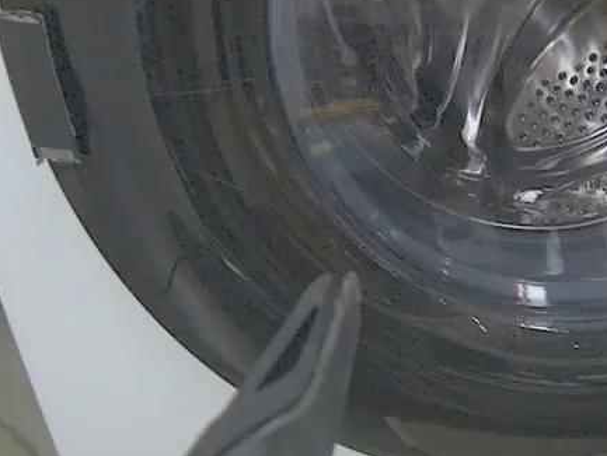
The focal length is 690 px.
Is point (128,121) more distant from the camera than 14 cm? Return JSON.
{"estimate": true}
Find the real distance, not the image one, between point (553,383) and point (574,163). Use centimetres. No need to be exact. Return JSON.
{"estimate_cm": 13}
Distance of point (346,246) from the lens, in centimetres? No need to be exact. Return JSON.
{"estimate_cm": 37}
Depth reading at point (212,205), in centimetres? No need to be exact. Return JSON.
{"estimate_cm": 34}
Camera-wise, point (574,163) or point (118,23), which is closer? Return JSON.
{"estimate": "point (118,23)"}
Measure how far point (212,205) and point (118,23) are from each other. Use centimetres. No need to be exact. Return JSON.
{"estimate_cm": 9}
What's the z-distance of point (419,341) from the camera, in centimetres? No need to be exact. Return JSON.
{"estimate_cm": 37}
